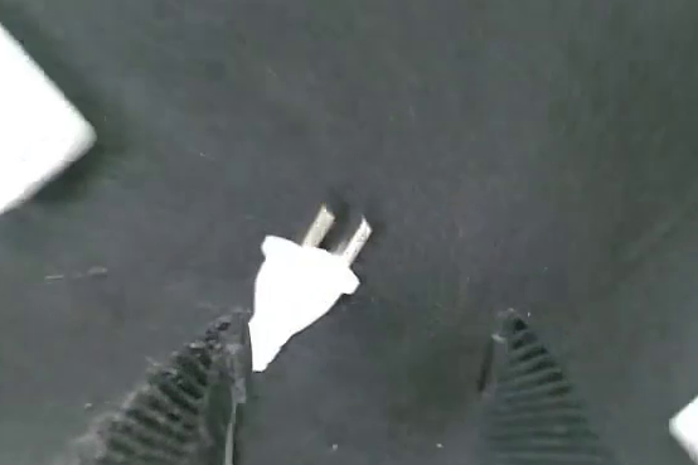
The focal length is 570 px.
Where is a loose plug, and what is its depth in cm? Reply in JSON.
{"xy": [304, 281], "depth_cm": 15.5}
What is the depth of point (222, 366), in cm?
11.0
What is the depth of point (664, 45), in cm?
14.7
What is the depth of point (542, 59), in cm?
14.6
